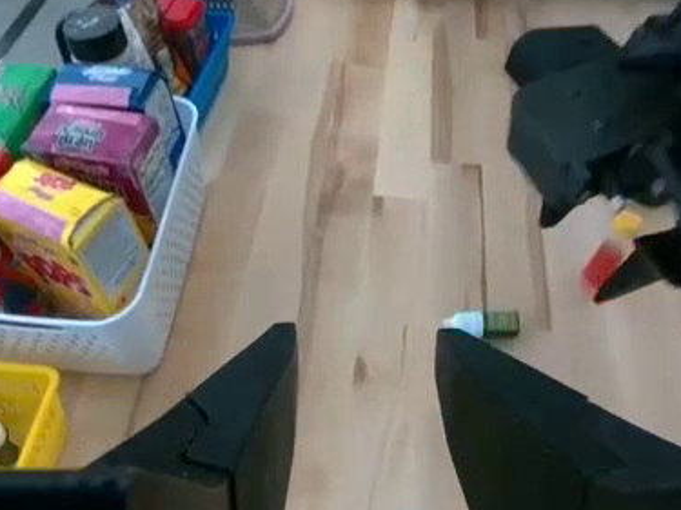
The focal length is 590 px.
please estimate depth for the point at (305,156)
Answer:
Maybe 50.7 cm.
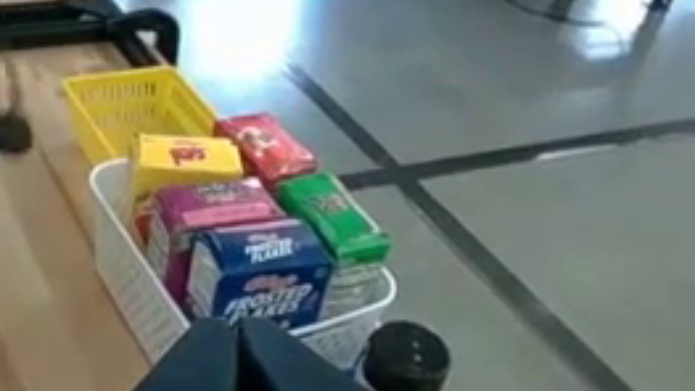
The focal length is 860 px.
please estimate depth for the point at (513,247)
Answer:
Maybe 224.6 cm.
